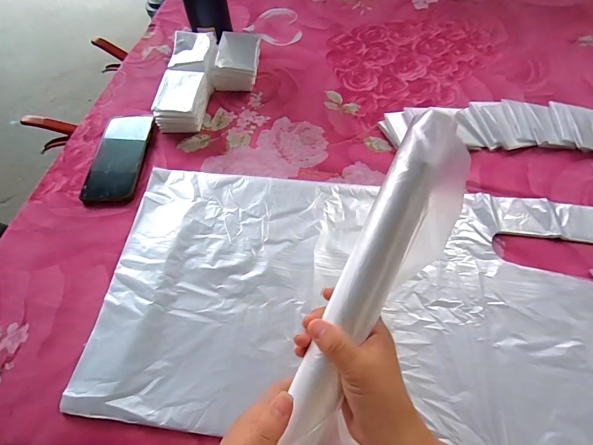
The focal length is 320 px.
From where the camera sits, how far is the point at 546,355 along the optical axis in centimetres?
32.9

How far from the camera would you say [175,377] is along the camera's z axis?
0.332m

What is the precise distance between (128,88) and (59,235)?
0.292 m

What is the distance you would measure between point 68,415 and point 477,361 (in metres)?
0.422

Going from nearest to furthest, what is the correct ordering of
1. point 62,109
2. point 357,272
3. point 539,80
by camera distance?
point 357,272
point 539,80
point 62,109

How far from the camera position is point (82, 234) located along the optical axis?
0.421 m

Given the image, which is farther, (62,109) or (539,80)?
(62,109)

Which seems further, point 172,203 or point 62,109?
point 62,109

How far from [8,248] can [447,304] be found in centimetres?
55.4

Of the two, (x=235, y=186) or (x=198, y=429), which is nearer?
(x=198, y=429)

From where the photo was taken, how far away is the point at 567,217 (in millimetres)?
400

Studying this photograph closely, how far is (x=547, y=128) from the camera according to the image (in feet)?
1.522

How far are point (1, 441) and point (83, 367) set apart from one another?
0.331 feet

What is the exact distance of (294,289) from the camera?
1.214 ft

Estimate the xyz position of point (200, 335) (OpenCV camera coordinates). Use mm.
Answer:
(-107, 125, 351)

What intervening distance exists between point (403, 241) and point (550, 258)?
0.817 feet

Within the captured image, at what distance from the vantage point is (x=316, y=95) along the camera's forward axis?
52.4cm

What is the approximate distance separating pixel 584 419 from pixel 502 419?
78 mm

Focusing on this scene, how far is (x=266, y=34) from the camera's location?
2.014 ft

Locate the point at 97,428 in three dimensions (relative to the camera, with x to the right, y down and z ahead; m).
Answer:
(-0.200, 0.207, 0.317)

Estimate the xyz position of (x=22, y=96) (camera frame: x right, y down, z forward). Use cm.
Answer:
(-124.5, -57.4, 143.8)

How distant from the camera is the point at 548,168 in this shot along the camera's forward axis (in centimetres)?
44.5

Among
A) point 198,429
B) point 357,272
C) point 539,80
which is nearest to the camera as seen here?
point 357,272
